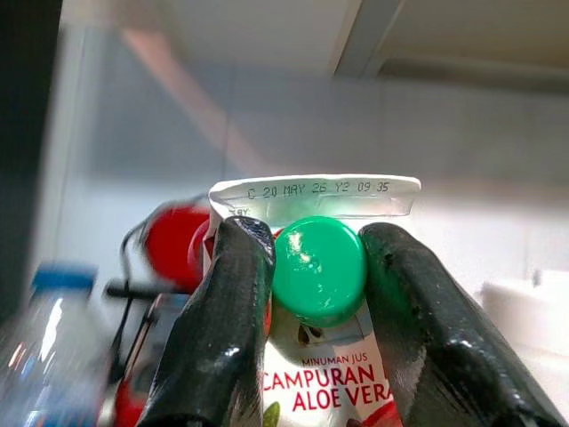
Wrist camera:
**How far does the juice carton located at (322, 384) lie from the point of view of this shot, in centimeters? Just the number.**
9.6

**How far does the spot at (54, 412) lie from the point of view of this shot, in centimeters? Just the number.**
17.8

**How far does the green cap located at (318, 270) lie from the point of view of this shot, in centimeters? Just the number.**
9.1

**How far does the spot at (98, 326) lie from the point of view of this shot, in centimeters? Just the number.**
21.5

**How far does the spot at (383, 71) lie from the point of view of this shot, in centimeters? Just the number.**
70.3

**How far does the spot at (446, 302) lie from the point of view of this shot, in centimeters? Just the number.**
6.1

